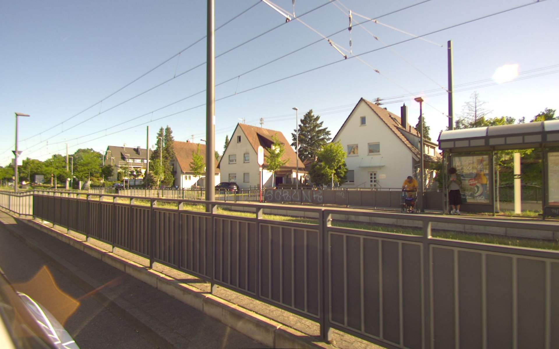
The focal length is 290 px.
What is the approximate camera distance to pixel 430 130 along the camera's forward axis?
50632mm

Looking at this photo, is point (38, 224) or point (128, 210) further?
point (128, 210)

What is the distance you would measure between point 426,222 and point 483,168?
137 inches

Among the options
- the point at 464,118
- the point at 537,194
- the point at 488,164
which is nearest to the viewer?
the point at 488,164

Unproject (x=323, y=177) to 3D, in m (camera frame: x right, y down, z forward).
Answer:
(4.46, 0.34, 27.01)

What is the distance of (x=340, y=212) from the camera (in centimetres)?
1164

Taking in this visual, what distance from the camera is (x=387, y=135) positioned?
27.7 meters

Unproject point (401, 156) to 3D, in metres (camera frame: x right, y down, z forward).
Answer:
(11.61, -1.49, 26.75)

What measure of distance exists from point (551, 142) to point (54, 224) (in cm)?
1529

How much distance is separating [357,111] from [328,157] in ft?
32.5

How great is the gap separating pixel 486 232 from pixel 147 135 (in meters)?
49.7

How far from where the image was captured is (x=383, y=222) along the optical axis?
10480 mm

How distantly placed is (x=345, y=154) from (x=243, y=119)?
78.6ft

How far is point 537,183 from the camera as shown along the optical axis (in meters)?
16.7

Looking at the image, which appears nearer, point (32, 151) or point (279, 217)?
point (279, 217)

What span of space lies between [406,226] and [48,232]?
10.5 metres

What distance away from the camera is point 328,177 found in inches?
1033

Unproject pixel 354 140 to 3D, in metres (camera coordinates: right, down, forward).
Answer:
(8.15, -3.31, 29.86)

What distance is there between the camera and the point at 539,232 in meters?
7.73

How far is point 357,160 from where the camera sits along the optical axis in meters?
29.6

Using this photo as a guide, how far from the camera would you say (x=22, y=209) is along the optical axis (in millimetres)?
11079

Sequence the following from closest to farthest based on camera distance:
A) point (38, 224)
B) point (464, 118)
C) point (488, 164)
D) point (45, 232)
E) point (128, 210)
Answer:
1. point (45, 232)
2. point (38, 224)
3. point (488, 164)
4. point (128, 210)
5. point (464, 118)
